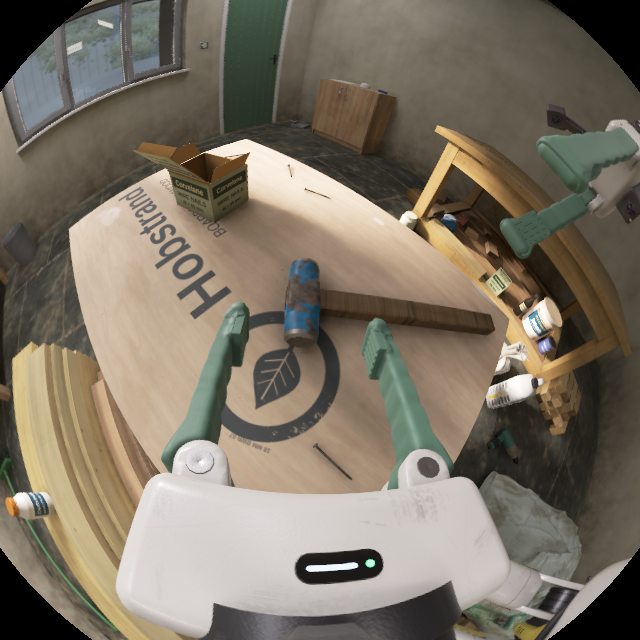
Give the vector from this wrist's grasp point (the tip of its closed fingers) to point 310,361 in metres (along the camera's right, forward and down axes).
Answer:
(-0.003, 0.119, 0.044)

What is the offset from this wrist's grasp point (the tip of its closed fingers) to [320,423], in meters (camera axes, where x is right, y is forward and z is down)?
(0.010, 0.085, 0.114)

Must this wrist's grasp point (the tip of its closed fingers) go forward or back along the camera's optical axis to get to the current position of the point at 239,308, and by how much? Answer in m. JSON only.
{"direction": "back", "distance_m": 0.021}

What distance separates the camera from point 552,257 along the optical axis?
84.7cm

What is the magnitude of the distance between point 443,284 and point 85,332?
5.333ft

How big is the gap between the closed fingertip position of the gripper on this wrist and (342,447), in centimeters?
16.5

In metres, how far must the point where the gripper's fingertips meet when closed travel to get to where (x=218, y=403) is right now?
0.10

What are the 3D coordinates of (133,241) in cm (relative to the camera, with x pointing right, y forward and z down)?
(-35.9, 33.9, -15.1)

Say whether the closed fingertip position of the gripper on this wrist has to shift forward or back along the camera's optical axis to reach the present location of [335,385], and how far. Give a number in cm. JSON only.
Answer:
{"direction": "forward", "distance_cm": 11.0}

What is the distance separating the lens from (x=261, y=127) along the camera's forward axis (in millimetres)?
2363

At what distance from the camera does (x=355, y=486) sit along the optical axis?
22.9 cm

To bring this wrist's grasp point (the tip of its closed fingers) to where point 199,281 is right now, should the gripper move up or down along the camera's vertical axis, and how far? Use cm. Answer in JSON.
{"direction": "up", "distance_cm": 6.6}

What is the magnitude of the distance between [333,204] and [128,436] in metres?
1.10

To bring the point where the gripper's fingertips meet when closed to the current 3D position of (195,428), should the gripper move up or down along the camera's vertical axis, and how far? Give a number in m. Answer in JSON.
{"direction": "down", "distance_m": 0.031}

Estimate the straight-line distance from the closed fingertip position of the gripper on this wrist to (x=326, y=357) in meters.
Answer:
0.13

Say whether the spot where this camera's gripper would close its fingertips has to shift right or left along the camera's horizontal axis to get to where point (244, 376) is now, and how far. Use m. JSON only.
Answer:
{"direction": "left", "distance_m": 0.083}

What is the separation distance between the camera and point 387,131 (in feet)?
7.02

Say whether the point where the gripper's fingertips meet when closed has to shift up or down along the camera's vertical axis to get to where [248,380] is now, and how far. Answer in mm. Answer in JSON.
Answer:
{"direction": "down", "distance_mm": 65}

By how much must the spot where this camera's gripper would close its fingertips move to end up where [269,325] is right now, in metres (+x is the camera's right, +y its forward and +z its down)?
(-0.058, 0.133, -0.001)

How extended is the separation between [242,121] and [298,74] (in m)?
1.11
